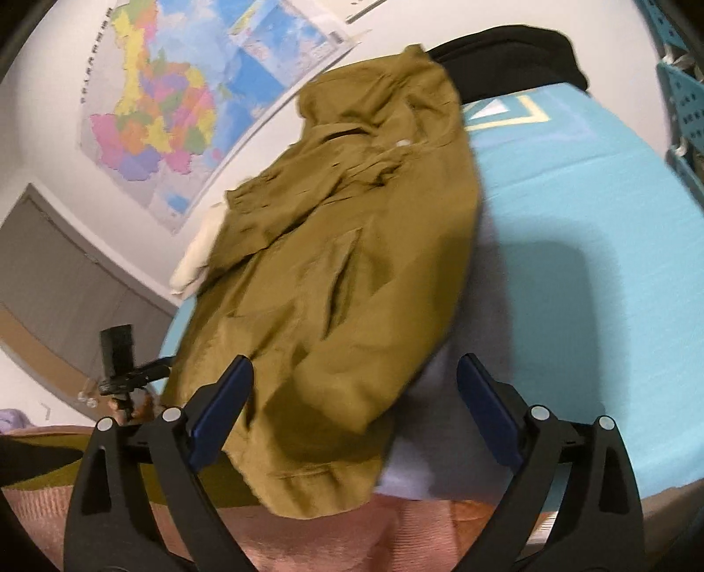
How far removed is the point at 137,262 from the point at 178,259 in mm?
445

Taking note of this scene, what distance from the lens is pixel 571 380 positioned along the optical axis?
80mm

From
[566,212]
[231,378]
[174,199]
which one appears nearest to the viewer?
[231,378]

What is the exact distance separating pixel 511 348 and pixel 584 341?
0.035m

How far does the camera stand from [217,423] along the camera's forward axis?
0.074 m

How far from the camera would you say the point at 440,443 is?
10.3 centimetres

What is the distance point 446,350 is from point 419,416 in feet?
0.117

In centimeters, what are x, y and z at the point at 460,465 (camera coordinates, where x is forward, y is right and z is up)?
(9.2, 4.4, -7.3)

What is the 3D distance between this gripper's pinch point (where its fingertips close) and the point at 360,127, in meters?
0.316

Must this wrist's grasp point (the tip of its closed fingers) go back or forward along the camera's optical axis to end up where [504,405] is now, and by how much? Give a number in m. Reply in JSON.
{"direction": "back", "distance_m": 0.059}

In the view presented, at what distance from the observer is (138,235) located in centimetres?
96.8

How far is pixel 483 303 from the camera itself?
130 mm

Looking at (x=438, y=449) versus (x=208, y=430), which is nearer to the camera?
(x=208, y=430)

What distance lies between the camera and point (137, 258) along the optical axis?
3.847ft

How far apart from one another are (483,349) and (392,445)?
64 millimetres

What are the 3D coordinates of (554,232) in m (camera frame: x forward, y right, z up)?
(0.119, 0.111, 0.033)

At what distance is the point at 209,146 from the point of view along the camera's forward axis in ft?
1.842

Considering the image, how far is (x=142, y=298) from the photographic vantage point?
4.451 feet

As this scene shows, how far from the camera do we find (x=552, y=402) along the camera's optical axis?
0.081m

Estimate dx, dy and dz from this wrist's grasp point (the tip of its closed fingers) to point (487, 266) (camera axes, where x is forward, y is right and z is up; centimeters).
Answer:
(1.1, 7.3, 5.0)

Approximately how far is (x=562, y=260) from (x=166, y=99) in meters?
0.801

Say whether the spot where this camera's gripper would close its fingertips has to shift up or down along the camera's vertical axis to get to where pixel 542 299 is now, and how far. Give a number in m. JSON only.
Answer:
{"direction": "up", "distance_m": 0.033}

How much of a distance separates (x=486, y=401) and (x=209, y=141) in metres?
0.753

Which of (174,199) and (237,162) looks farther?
(174,199)

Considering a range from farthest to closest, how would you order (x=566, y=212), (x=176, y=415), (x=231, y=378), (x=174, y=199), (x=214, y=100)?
(x=174, y=199)
(x=214, y=100)
(x=566, y=212)
(x=231, y=378)
(x=176, y=415)

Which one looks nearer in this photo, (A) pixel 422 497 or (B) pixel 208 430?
(B) pixel 208 430

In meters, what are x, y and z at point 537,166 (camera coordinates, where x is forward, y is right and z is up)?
(0.149, 0.133, 0.090)
